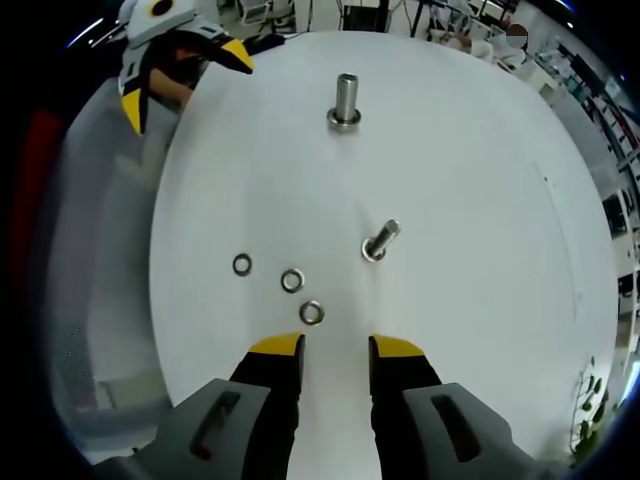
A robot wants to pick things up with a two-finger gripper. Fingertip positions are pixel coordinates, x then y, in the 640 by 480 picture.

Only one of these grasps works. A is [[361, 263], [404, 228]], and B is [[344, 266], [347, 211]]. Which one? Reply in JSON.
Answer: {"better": "A", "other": "misses"}

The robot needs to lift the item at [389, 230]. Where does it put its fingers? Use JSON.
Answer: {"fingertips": [[354, 235], [406, 247]]}

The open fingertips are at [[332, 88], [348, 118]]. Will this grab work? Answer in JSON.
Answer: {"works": true}

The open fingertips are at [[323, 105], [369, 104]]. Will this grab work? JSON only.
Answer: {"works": true}

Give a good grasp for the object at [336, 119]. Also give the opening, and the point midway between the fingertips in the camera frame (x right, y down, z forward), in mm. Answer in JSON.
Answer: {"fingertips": [[330, 97], [361, 107]], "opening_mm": 34, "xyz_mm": [18, -140, 174]}

